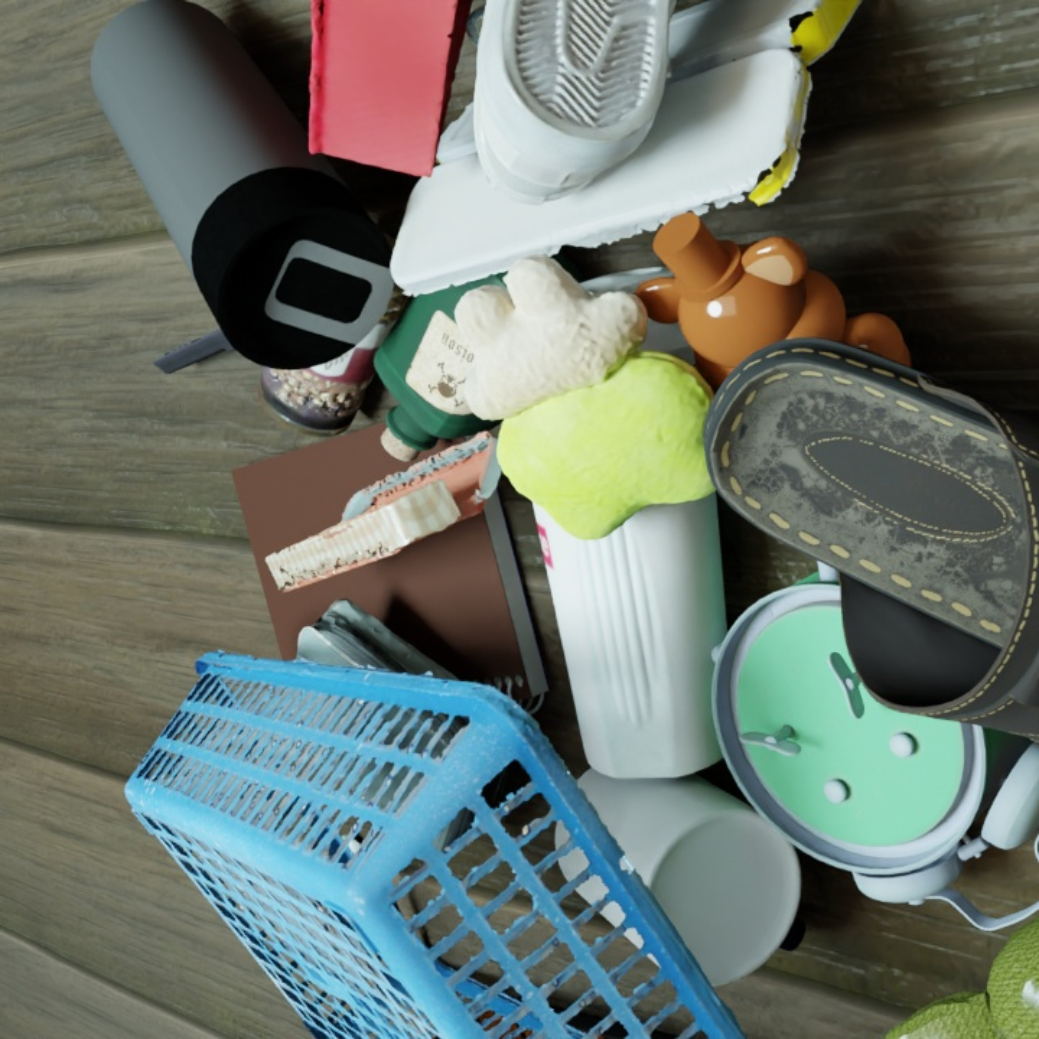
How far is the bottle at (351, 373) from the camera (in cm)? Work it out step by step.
Opposite edges: (263, 396), (403, 305)
Actual size ≈ 9.0 cm
Apparent size = √((403 - 263)² + (396 - 305)²) = 167 px
Focal length ≈ 1320 px
Distance from the camera = focal length · actual size / apparent size = 1320 · 9.0 / 167 = 71.1 cm
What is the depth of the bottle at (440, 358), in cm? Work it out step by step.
Opposite edges: (501, 275), (400, 460)
Actual size ≈ 10.3 cm
Apparent size = √((501 - 400)² + (460 - 275)²) = 211 px
Distance from the camera = focal length · actual size / apparent size = 1320 · 10.3 / 211 = 64.4 cm
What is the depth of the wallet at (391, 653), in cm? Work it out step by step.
Opposite edges: (316, 619), (470, 821)
Actual size ≈ 13.8 cm
Apparent size = √((470 - 316)² + (821 - 619)²) = 254 px
Distance from the camera = focal length · actual size / apparent size = 1320 · 13.8 / 254 = 71.7 cm
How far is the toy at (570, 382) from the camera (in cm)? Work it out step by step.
Opposite edges: (519, 261), (649, 506)
Actual size ≈ 10.5 cm
Apparent size = √((649 - 519)² + (506 - 261)²) = 277 px
Distance from the camera = focal length · actual size / apparent size = 1320 · 10.5 / 277 = 50.0 cm
